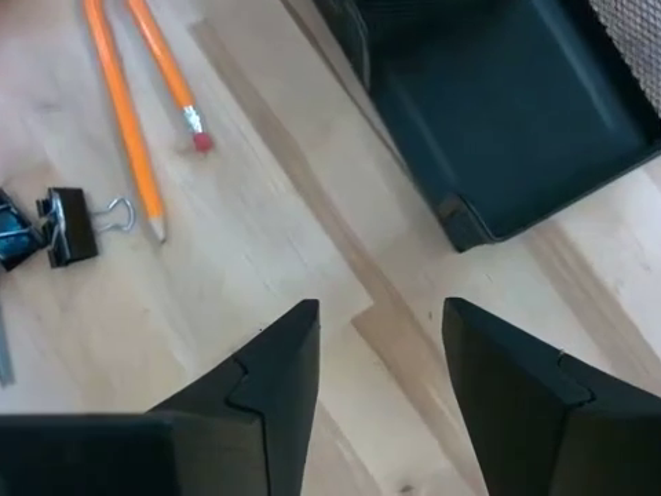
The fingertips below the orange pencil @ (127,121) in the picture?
Yes.
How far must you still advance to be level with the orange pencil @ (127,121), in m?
About 0.12 m.
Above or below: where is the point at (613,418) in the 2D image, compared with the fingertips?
Below.
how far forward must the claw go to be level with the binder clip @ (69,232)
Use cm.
About 9 cm.
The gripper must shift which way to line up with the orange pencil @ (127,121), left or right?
Left.
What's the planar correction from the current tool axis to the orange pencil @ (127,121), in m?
0.11 m to the left, 0.04 m up.
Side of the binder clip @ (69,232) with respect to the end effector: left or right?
Left.
